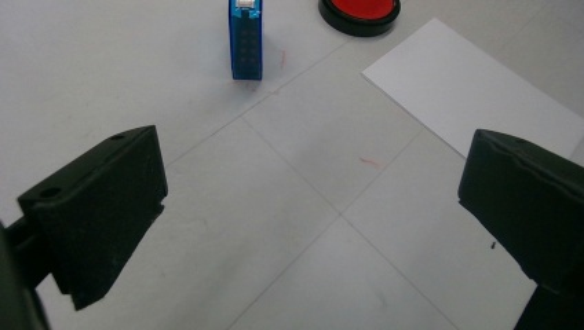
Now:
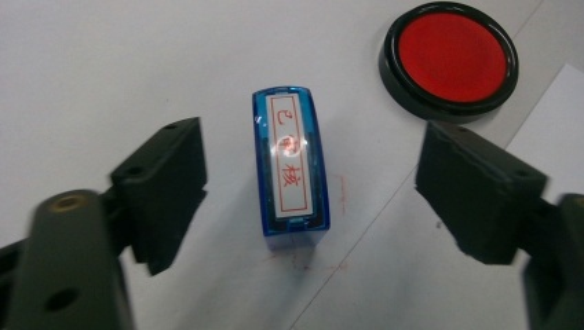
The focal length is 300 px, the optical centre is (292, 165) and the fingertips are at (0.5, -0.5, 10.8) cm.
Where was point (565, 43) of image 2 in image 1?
[436, 7]
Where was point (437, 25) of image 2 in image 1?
out of view
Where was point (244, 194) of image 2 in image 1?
[221, 54]
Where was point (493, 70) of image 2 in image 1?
[386, 3]
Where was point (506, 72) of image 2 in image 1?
[393, 3]
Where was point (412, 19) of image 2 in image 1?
out of view
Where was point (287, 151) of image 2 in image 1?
out of view
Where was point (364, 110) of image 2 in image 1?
[304, 24]
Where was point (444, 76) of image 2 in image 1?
[355, 4]
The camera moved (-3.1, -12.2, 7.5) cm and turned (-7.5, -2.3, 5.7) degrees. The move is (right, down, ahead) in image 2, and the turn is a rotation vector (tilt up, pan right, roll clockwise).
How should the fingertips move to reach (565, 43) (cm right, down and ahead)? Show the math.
In image 1: (436, 7)
Lens distortion: small
With the camera's turn undone = (436, 7) rotated by (7.5, 2.3, -5.7) degrees = (444, -67)
Parallax in x = 444 - 565 = -121 px
Pixels from centre = 444 - 292 = 152 px
Depth = (focal length × move right - pixels from centre × move ahead) / parallax = (300 × (-3.1) - 152 × 7.5) / (-121) = (-930 - 1140) / (-121) = -2070 / (-121) = 17.1 cm
Right of the camera = (x - centre x) × depth / focal length = (565 - 292) × 17.1 / 300 = 15.6 cm
Down from the camera = (y - centre y) × depth / focal length = (43 - 165) × 17.1 / 300 = -7.0 cm
Offset = (right, down, depth) - fingertips = (15.6, -7.0, 17.1) - (0.5, -0.5, 10.8) = (15.1, -6.5, 6.3) cm
Would the fingertips close on that exact spot? no
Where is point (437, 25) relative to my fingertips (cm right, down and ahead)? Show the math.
In image 1: out of view, so can't triangulate
Estimated depth ≈ 15.8 cm
Right of the camera = (x - centre x) × depth / focal length = (437 - 292) × 15.8 / 300 = 7.6 cm
Down from the camera = (y - centre y) × depth / focal length = (25 - 165) × 15.8 / 300 = -7.4 cm
Offset = (right, down, depth) - fingertips = (7.6, -7.4, 15.8) - (0.5, -0.5, 10.8) = (7.1, -6.9, 5.0) cm
Would the fingertips close on that exact spot? no
